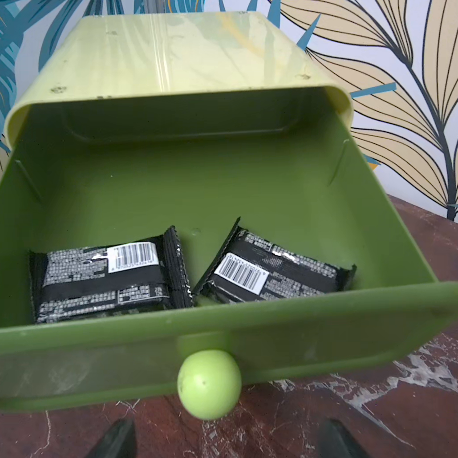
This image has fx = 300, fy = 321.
Input: How far should the jaws open to grab the round knob at x=210, y=375? Give it in metres. Just the number.
Output: 0.022
Input: Find the distance between the round knob at x=210, y=375 and the camera. Give it in metres. Just the number.
Output: 0.102
